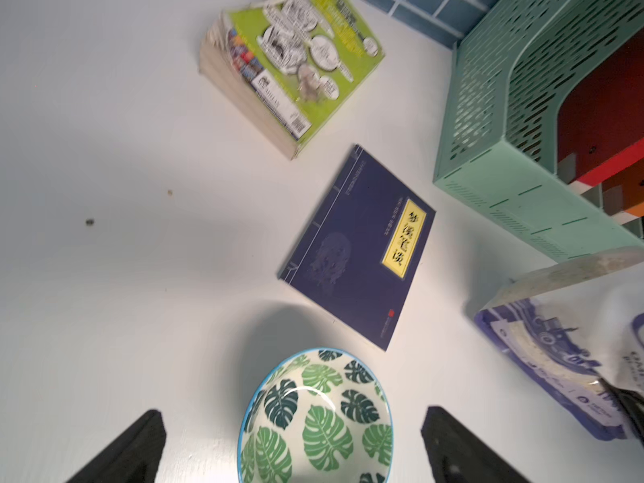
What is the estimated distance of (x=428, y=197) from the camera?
37.5 centimetres

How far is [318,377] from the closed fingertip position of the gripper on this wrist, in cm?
15.0

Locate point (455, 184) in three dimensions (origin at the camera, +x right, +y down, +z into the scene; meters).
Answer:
(0.168, -0.067, 0.374)

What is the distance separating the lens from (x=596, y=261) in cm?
24.8

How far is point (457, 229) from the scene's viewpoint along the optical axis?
0.38 m

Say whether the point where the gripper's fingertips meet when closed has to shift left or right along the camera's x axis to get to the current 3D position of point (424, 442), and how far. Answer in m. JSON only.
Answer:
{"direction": "right", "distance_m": 0.046}

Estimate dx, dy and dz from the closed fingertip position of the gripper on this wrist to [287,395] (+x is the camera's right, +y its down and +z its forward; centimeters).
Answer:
(-2.1, 6.9, 13.4)

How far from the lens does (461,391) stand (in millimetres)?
317

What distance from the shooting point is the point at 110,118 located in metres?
0.23

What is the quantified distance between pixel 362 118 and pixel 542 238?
0.967 feet

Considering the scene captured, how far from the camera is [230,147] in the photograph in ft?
0.90

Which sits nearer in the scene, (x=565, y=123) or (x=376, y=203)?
(x=376, y=203)

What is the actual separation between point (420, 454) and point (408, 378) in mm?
69

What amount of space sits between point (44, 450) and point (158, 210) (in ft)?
0.59

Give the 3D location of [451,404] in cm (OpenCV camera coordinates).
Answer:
(14.2, 17.0, 30.7)

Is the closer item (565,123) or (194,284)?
(194,284)

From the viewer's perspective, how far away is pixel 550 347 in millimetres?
275

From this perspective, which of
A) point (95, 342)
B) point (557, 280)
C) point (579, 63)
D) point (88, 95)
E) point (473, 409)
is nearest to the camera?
point (95, 342)

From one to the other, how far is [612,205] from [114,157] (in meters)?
0.56

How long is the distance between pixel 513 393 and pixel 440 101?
1.260ft

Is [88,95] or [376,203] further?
[376,203]

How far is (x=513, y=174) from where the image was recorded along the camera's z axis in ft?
1.11

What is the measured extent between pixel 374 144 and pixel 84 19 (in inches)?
12.60

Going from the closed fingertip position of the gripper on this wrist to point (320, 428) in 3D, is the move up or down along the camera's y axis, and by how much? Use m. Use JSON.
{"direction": "down", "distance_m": 0.096}

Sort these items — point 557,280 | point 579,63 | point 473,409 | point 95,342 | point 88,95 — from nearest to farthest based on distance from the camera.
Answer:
point 95,342 → point 88,95 → point 557,280 → point 473,409 → point 579,63

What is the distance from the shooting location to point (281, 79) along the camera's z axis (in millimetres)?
282

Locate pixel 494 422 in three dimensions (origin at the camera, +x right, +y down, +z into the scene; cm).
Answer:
(19.8, 19.8, 32.6)
